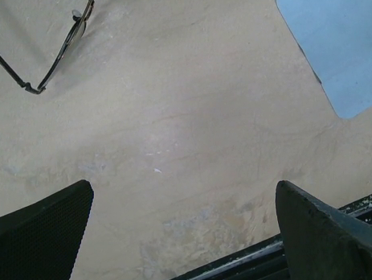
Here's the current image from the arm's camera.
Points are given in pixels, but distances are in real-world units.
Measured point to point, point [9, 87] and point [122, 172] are 4.7 inches apart.
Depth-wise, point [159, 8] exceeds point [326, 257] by 5.8 inches.
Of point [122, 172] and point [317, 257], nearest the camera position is point [317, 257].
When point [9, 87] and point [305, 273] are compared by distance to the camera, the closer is point [305, 273].
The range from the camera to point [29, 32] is 9.6 inches.
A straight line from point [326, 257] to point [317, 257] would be 0.3 inches long.
